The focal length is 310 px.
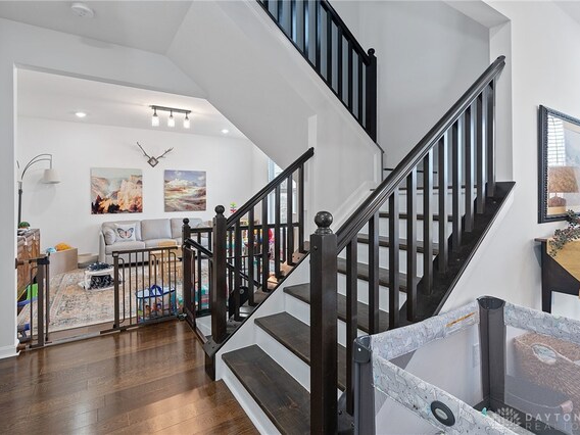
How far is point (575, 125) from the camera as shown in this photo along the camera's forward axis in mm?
2304

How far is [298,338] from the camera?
75.8 inches

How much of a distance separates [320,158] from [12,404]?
107 inches

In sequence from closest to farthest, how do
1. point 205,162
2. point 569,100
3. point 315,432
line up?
1. point 315,432
2. point 569,100
3. point 205,162

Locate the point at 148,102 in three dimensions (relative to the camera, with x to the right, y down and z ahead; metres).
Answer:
(-2.32, -1.88, 4.91)

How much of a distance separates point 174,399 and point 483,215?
217cm

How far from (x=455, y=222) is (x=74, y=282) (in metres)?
5.48

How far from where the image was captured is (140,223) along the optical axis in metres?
6.51

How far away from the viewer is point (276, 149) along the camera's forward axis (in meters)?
3.40

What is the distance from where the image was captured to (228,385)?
6.72 ft

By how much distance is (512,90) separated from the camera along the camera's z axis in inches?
70.7

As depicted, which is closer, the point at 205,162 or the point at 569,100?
the point at 569,100

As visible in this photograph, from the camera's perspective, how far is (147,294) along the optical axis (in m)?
3.32

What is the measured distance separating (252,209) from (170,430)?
154 centimetres

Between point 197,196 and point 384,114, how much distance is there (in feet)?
17.5

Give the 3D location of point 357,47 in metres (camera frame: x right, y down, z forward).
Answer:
(0.65, -1.65, 3.00)

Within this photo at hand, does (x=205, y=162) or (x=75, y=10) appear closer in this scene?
(x=75, y=10)

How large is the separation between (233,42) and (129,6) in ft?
2.86

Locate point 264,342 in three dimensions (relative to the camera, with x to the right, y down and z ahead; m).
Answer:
(-0.18, 0.89, 2.18)

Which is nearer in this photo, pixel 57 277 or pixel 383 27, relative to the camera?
pixel 383 27

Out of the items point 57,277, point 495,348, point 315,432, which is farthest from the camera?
point 57,277

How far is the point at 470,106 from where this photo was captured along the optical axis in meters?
1.67

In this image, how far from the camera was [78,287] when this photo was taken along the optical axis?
178 inches
